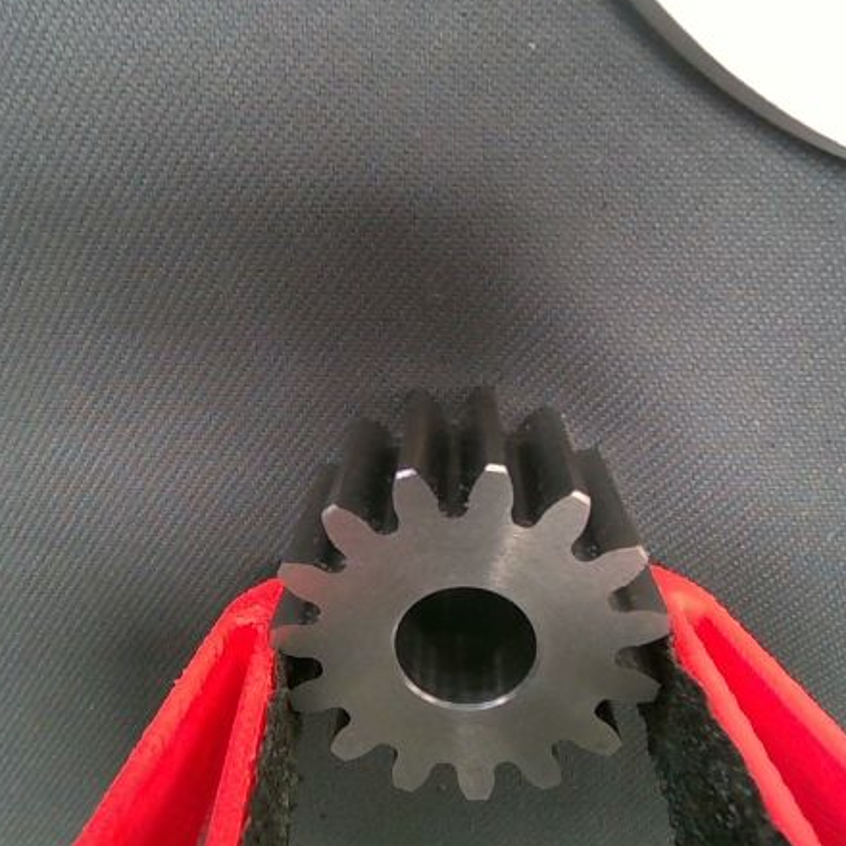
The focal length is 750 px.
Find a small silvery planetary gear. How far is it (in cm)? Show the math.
Position in the image: (473, 604)
Endpoints: (371, 423), (543, 785)
Apparent size = √((543 - 371)² + (785 - 423)²) = 401 px
Real size ≈ 4.5 cm
Depth = focal length · real size / apparent size = 750 · 4.5 / 401 = 8.4 cm
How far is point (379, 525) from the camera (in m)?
0.08
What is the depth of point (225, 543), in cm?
10.0
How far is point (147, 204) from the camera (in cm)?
8.6
